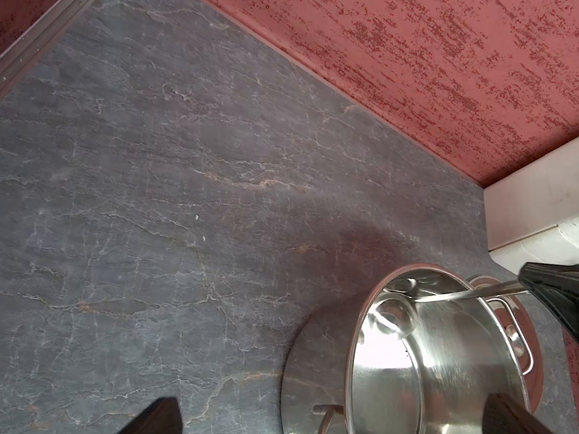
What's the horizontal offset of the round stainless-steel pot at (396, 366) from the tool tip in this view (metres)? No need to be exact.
Right by 0.10 m
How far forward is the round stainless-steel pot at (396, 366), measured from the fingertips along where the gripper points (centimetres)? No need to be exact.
29 cm
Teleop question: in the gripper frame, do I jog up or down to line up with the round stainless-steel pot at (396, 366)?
Down
